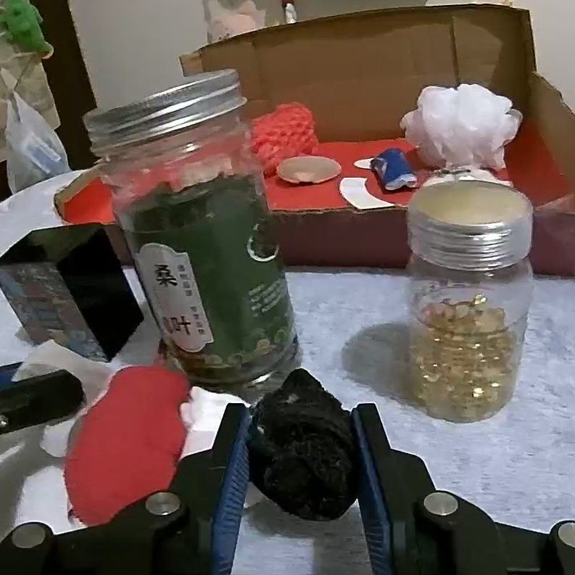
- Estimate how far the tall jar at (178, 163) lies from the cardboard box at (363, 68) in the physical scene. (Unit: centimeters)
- About 35.6cm.
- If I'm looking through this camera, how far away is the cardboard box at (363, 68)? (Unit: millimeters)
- Roughly 407mm from the viewpoint.
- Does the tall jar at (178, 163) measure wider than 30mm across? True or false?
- True.
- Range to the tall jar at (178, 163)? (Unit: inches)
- It's roughly 5.1in from the lens.
